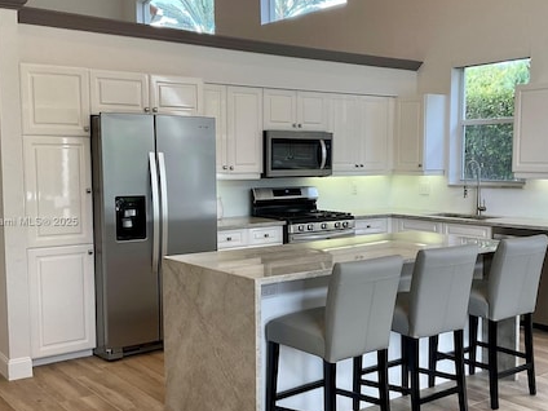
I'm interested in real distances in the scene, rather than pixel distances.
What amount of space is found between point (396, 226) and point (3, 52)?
3.98 meters

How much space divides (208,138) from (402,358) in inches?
91.1

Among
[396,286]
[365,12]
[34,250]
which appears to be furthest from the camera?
[365,12]

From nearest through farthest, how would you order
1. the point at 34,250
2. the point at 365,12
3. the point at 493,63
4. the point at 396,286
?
the point at 396,286 → the point at 34,250 → the point at 493,63 → the point at 365,12

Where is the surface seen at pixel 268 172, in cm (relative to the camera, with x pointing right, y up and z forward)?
(-5, 30, 617)

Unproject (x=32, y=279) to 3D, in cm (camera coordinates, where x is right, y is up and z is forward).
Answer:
(-164, -51, 467)

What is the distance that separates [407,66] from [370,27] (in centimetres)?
85

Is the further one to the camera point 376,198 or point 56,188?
point 376,198

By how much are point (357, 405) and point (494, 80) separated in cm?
402

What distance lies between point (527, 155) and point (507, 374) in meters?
2.48

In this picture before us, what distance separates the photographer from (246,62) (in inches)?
241

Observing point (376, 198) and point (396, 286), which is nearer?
point (396, 286)

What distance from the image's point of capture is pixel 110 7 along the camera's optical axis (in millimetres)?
11806

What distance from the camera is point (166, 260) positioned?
3.67 meters

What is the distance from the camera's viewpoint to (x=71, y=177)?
4.79 meters

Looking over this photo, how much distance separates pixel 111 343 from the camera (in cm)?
488

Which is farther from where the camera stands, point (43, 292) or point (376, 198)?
point (376, 198)

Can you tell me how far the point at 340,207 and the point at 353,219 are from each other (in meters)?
0.76

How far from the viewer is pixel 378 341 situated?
320 cm

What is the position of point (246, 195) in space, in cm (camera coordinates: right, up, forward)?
(-26, 9, 644)

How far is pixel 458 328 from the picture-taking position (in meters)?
3.53

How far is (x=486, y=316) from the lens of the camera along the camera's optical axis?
12.3 feet

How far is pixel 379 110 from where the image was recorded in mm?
7005
